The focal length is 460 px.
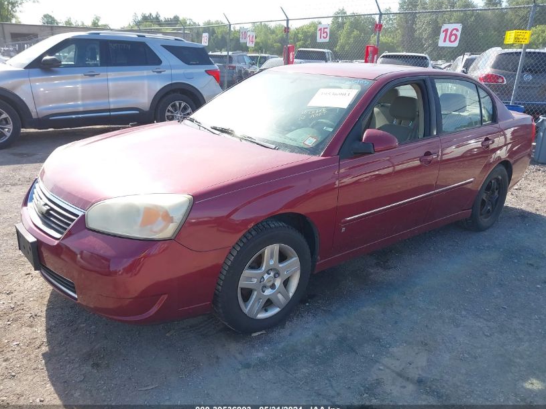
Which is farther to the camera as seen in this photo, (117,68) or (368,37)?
(368,37)

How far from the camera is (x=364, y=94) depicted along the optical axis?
135 inches

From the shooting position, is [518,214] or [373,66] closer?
[373,66]

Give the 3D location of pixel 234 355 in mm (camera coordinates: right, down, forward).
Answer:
(-234, 915, 2815)

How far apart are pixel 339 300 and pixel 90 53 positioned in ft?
22.3

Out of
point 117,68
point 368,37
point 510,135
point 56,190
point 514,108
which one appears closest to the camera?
point 56,190

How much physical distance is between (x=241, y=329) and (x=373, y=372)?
2.71 feet

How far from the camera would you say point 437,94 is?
396cm

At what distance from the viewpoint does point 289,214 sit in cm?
300

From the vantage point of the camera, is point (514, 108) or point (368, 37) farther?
point (368, 37)

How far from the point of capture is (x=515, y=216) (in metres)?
5.51

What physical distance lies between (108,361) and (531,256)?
12.7ft

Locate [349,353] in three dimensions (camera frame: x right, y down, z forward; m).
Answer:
(0.48, 0.93, 2.87)

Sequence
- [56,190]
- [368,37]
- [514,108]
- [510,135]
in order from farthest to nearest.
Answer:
[368,37] > [514,108] > [510,135] > [56,190]

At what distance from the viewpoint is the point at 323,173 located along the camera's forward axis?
10.0 ft

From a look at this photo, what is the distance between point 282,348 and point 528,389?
1.43 m

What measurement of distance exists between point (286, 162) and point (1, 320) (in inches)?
83.8

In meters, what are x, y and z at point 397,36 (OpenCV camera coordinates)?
(9.72, -13.13, 36.20)

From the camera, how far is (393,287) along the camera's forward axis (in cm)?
372

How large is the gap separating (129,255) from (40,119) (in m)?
6.43

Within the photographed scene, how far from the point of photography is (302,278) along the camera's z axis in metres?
3.13

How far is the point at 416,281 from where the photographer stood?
3829 millimetres

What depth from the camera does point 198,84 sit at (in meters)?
8.96
